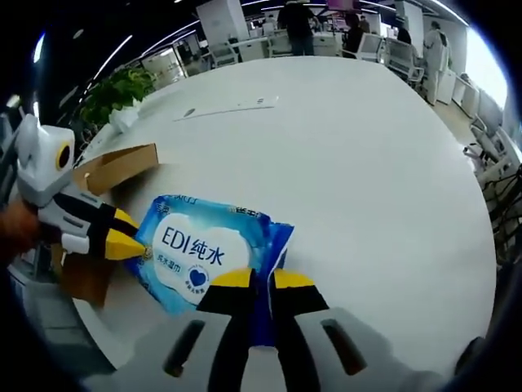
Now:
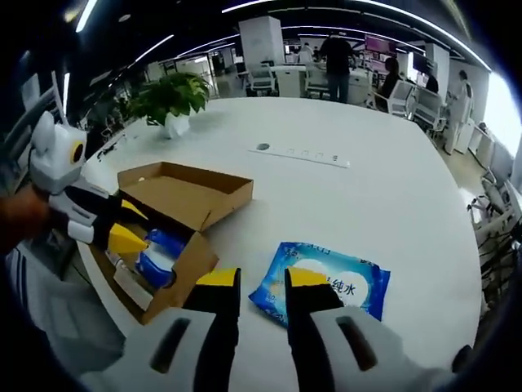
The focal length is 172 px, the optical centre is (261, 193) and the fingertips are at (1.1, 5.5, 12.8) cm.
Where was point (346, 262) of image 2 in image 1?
[217, 213]
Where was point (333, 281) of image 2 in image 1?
[194, 242]
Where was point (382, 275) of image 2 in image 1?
[275, 230]
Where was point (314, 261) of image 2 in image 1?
[179, 216]
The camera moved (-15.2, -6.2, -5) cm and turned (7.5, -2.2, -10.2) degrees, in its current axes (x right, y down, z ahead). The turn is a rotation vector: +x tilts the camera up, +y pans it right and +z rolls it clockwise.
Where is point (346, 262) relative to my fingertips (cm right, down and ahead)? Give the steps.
In image 1: (217, 213)
Lens distortion: too large to triangulate
Estimated depth ≈ 19.9 cm
Right of the camera ≈ 11.5 cm
Down from the camera ≈ 9.4 cm
From the fingertips = (right, down, depth) - fingertips = (11.5, 9.4, 19.9) - (1.1, 5.5, 12.8) = (10.4, 3.9, 7.1) cm
Is that point where the fingertips would close? no
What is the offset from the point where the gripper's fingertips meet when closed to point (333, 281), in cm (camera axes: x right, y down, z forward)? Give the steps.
In image 1: (194, 242)
Lens distortion: too large to triangulate
Estimated depth ≈ 18.6 cm
Right of the camera ≈ 9.3 cm
Down from the camera ≈ 11.3 cm
From the fingertips = (right, down, depth) - fingertips = (9.3, 11.3, 18.6) - (1.1, 5.5, 12.8) = (8.2, 5.8, 5.8) cm
Is that point where the fingertips would close? no
